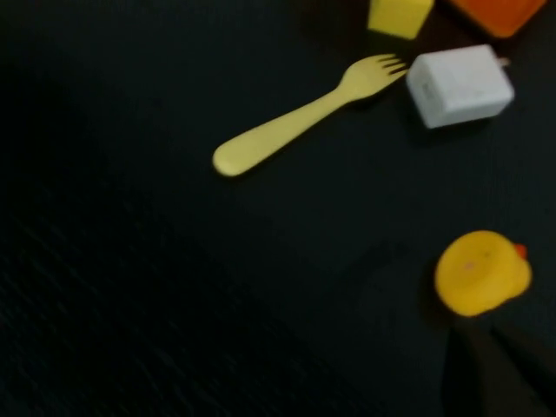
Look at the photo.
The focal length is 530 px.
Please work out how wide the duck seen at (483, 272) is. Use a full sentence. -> The duck seen at (483, 272) has a width of 5.1 cm.
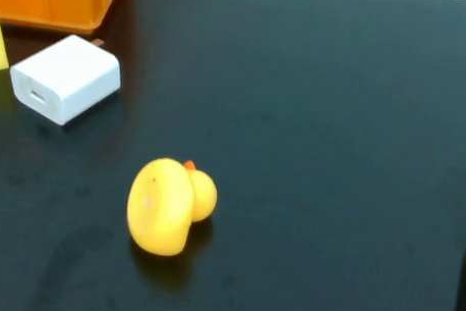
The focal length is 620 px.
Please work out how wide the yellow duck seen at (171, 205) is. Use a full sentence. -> The yellow duck seen at (171, 205) has a width of 5.4 cm.
